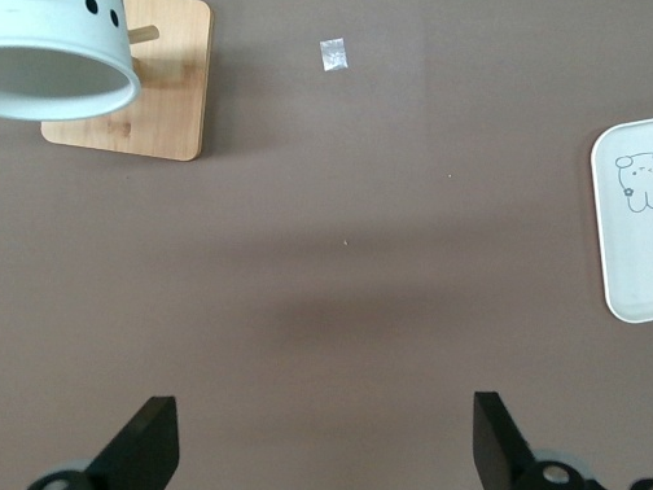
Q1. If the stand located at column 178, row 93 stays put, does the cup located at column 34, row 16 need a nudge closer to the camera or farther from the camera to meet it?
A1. Farther

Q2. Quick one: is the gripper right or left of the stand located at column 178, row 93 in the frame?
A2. Right

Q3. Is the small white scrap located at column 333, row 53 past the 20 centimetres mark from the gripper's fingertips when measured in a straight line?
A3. Yes

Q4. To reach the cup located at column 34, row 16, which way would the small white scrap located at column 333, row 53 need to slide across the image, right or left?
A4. Left

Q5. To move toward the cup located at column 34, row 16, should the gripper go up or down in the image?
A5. Up

